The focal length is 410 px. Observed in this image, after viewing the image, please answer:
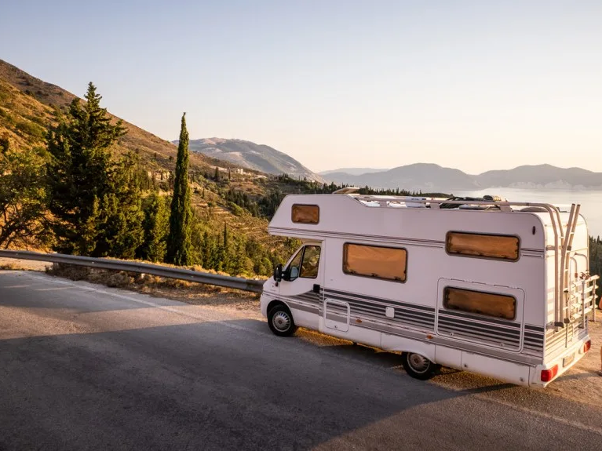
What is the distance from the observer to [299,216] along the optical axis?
8672 millimetres

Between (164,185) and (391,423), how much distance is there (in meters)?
81.7

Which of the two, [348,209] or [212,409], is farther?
[348,209]

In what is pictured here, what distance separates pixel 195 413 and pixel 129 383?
1576mm

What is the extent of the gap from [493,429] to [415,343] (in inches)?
71.8

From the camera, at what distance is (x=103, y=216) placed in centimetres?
2404

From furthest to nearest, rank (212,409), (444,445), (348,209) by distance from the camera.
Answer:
(348,209) → (212,409) → (444,445)

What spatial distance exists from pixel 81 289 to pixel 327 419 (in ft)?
34.1

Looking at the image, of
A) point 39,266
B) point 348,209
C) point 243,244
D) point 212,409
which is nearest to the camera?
point 212,409

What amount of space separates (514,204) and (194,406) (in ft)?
18.3

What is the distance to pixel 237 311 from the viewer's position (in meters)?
10.9

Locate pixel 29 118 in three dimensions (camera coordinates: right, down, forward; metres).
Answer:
(-48.27, -19.18, 75.77)

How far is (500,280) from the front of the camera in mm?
5970

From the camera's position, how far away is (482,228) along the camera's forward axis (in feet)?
20.2

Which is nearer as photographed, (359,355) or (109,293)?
(359,355)

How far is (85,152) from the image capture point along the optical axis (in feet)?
75.6

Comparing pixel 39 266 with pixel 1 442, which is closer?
pixel 1 442

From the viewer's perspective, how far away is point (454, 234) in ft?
21.3

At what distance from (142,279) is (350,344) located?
8424 millimetres

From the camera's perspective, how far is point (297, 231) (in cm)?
865

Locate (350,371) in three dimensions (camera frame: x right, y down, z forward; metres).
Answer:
(0.89, 2.60, 7.23)

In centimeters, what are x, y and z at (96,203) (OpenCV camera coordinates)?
(-1116, -120, 2312)

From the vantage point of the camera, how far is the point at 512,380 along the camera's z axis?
5887 mm
